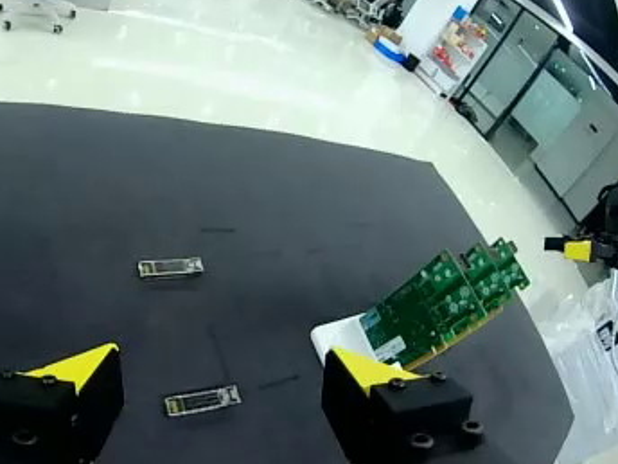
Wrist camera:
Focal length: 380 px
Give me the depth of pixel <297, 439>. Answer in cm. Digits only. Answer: 28.1
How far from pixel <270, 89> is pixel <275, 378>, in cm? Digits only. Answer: 250.1
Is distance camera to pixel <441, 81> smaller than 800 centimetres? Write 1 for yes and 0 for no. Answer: 1
